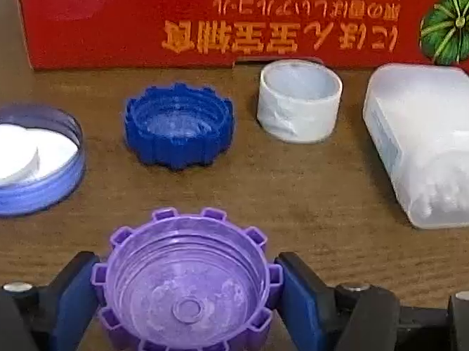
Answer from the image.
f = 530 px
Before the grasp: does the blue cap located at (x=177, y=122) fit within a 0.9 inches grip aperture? No.
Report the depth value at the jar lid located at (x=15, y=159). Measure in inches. About 9.1 inches.
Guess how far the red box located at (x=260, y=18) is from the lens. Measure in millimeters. About 323 millimeters.
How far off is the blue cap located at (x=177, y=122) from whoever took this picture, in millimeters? About 268 millimeters.
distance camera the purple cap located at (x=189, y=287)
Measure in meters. About 0.146 meters.
